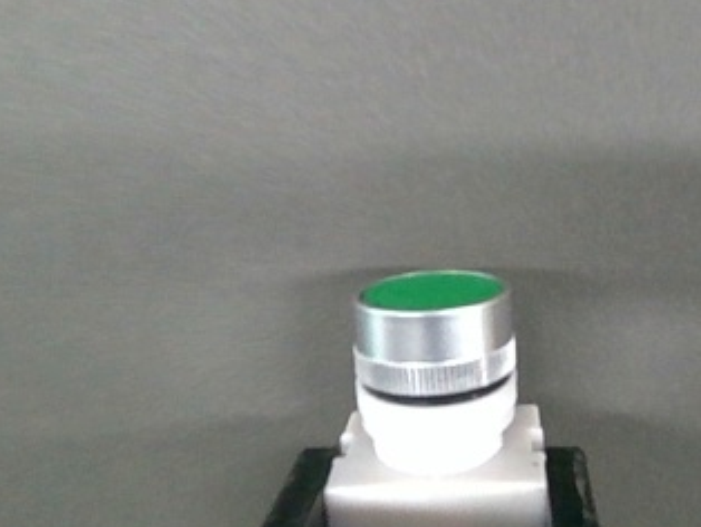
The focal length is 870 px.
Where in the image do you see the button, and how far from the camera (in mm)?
(431, 411), 147 mm

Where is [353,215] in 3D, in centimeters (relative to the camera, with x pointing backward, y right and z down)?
(-17.5, 0.1, -1.0)

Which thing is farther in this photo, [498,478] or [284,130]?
[284,130]

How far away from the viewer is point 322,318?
0.596ft

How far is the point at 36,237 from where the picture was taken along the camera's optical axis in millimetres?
185

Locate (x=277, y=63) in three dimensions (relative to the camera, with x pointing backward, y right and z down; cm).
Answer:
(-16.8, -1.3, -3.8)

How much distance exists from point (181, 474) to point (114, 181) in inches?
2.53

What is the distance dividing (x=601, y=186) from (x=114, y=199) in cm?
9.6

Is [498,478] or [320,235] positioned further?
[320,235]

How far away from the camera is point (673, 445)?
0.586 ft

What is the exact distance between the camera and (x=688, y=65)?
157mm

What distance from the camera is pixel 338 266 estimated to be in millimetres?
178

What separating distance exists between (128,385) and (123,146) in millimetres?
50

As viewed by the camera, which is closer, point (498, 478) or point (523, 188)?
point (498, 478)

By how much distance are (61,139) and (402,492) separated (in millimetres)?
95

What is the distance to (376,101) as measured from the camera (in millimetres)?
168

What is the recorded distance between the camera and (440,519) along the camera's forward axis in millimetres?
148

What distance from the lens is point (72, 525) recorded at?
8.00 inches
